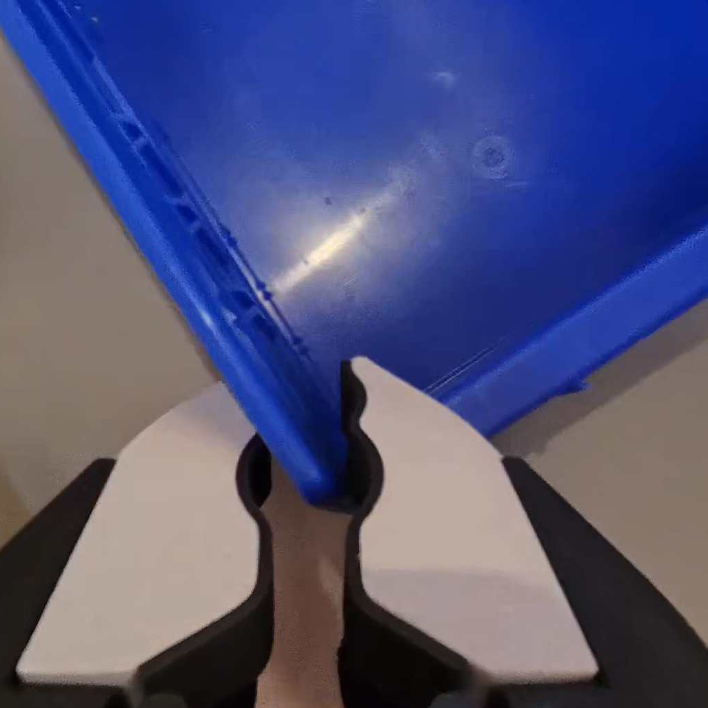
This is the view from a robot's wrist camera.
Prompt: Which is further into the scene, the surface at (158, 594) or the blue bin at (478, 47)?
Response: the blue bin at (478, 47)

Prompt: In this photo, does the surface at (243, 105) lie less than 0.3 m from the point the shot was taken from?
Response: yep

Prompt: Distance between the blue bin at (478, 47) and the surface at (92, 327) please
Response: 0.170 m

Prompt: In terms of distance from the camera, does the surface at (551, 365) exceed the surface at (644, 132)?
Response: nope

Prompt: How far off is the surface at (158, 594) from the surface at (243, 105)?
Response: 0.187 m

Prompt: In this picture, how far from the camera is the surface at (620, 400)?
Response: 0.193 m

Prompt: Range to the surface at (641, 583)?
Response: 0.072 m

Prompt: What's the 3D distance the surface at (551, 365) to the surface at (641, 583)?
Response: 0.078 m

